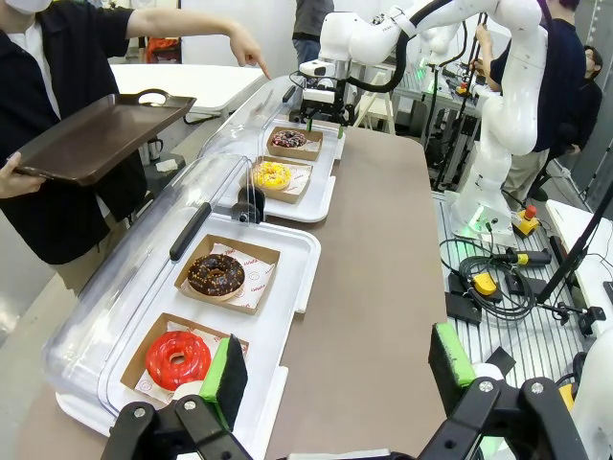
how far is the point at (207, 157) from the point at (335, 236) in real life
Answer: 11.6 inches
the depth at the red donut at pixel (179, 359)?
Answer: 17.1 inches
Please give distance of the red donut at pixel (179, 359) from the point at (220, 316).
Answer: 4.0 inches
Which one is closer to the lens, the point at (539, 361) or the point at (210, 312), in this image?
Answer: the point at (210, 312)
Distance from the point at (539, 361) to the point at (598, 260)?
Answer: 19.0 inches
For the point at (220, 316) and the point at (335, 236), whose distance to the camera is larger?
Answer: the point at (335, 236)
